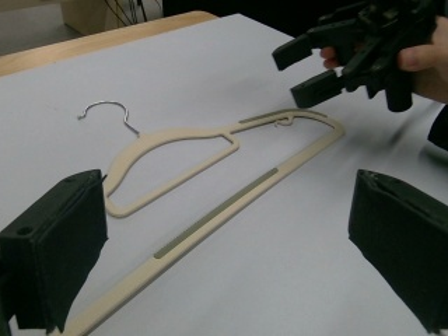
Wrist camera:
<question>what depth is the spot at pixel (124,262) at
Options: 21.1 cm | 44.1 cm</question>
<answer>21.1 cm</answer>
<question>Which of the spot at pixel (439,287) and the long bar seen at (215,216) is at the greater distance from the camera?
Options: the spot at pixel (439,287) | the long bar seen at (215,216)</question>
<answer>the long bar seen at (215,216)</answer>
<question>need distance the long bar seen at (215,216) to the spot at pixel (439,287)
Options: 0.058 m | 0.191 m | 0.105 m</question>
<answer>0.191 m</answer>
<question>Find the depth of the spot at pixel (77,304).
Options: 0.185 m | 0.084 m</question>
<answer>0.185 m</answer>
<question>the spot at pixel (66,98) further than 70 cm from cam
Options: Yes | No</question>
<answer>No</answer>
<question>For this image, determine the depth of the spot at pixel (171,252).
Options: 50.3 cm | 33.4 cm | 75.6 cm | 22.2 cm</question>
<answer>22.2 cm</answer>
